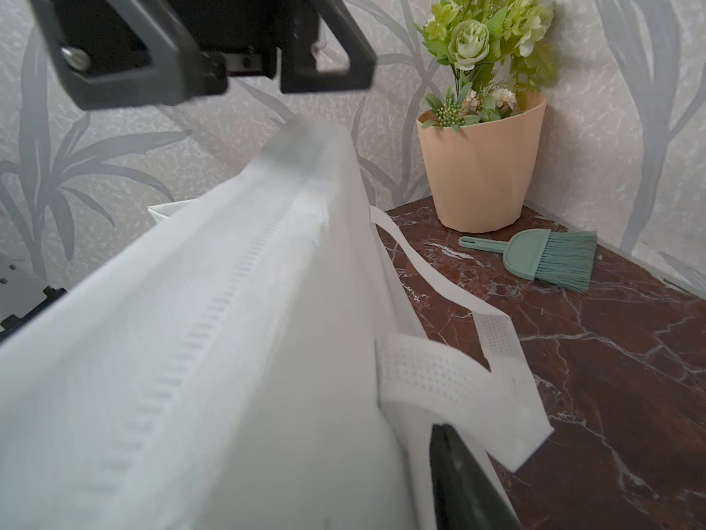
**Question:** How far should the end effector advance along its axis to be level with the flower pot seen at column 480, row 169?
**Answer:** Roughly 411 millimeters.

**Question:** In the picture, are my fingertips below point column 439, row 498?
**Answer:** No.

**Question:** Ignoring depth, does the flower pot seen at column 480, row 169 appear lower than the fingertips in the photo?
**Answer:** No.

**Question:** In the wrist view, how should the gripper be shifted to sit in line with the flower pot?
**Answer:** Translate 160 millimeters right and 1 millimeter up.

